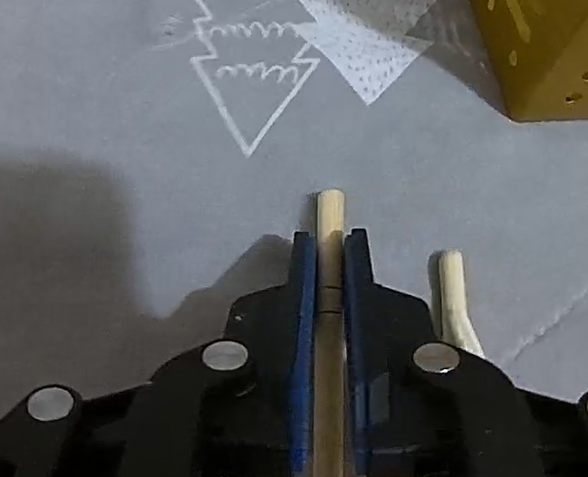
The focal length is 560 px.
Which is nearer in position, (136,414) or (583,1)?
(136,414)

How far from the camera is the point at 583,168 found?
14.8 cm

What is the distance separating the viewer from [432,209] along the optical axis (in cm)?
14.1

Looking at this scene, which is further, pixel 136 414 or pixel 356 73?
pixel 356 73

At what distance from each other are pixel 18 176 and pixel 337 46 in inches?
3.80

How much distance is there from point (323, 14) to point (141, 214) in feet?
0.27

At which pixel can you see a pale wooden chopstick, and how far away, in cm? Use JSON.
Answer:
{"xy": [329, 224], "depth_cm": 13.1}

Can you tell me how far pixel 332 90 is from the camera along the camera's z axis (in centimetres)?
15.0

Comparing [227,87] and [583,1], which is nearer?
[583,1]

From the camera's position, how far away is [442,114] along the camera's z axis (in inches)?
5.92

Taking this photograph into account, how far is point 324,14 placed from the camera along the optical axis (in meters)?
0.16

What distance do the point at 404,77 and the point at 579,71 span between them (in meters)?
0.05

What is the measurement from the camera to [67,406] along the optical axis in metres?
0.07

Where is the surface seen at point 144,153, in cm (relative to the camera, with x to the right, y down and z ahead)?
(-3.8, -2.1, 13.9)

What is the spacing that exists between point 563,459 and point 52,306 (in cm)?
11.0

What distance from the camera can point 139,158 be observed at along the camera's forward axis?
0.454 feet

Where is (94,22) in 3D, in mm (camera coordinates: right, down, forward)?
(-61, -62, 151)

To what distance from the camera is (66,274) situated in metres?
0.13
